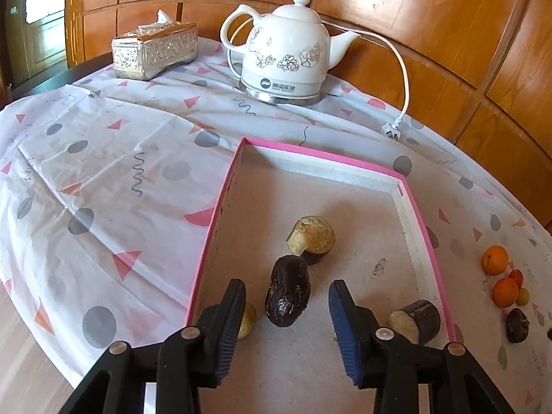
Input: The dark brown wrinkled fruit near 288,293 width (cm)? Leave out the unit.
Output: 2.4
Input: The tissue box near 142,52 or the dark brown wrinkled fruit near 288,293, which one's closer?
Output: dark brown wrinkled fruit
